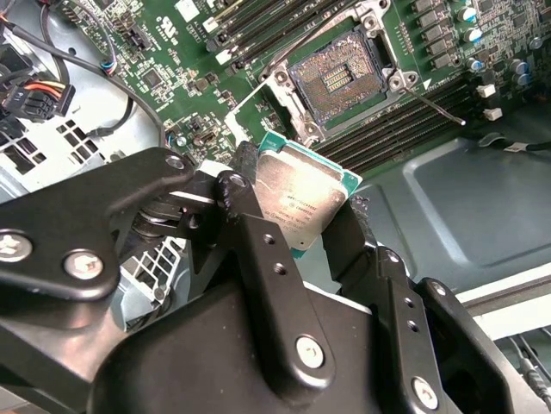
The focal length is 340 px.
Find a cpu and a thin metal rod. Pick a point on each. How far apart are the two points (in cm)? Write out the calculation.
Cpu: at (301, 196), depth ≈ 14.4 cm
Thin metal rod: at (440, 109), depth ≈ 26.2 cm
Difference across the image ≈ 13.7 cm
Depth difference = 26.2 - 14.4 = 11.8 cm
Straight-line distance = √(difference across the image² + depth difference²) = √(13.7² + 11.8²) = 18.1 cm
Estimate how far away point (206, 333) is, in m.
0.066
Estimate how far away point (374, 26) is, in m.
0.231
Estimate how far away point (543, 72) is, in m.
0.245
